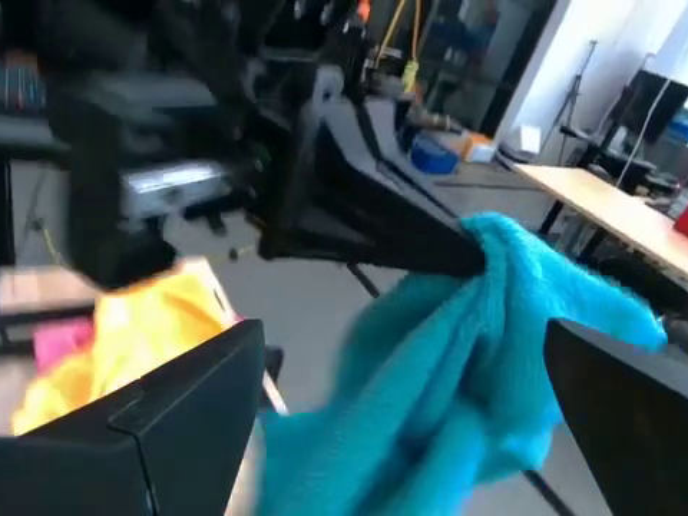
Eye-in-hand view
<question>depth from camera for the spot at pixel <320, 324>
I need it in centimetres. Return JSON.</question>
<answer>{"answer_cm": 233.3}</answer>
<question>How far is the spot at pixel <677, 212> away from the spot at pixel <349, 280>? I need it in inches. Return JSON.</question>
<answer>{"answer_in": 71.2}</answer>
